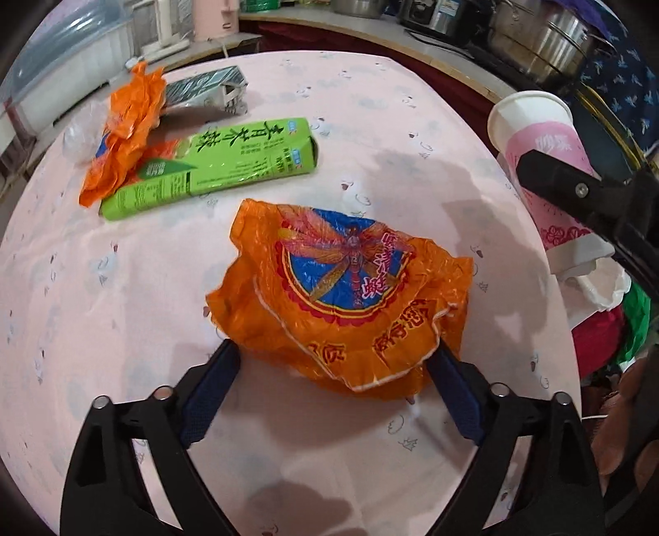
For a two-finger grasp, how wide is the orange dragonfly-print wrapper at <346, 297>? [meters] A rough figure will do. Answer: 0.08 meters
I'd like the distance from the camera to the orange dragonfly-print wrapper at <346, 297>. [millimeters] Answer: 99 millimeters
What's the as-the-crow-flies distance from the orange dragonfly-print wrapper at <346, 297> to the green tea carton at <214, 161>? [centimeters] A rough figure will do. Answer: 13 centimeters
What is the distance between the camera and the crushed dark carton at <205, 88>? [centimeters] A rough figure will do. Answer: 15 centimeters
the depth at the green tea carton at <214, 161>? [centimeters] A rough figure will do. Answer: 15 centimeters
